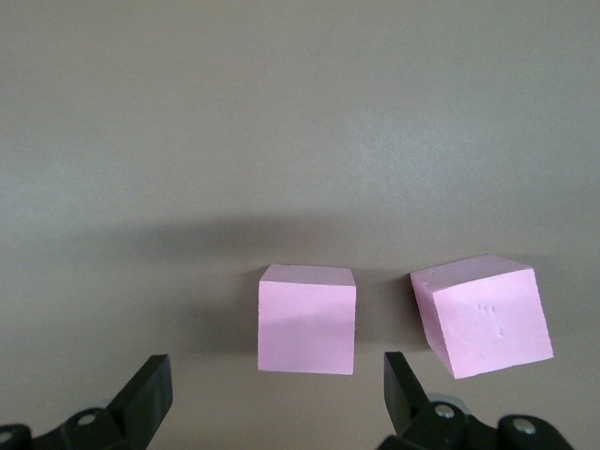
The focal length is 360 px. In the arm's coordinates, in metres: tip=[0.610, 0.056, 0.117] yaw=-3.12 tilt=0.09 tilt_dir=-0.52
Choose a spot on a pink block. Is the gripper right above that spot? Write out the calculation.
Pink block: pixel (307, 302)
Where the gripper would land: (292, 314)
Error right in the picture ≈ 0.009 m
Error up in the picture ≈ 0.008 m
Picture right, in the arm's axes = (cos(yaw), sin(yaw)) = (cos(-3.12), sin(-3.12)) = (-1.000, -0.022)
Picture up, in the arm's axes = (-sin(yaw), cos(yaw)) = (0.022, -1.000)
Move = error right · picture right + error up · picture up = 0.009 · (-1.000, -0.022) + 0.008 · (0.022, -1.000) = (-0.009, -0.008) m
New position = tip + move = (0.610, 0.056) + (-0.009, -0.008) = (0.601, 0.048) m
Length of the move = √((-0.009)² + (-0.008)²) = 0.012 m
Lined up (within 0.02 m)? 0.012 < 0.02, so yes
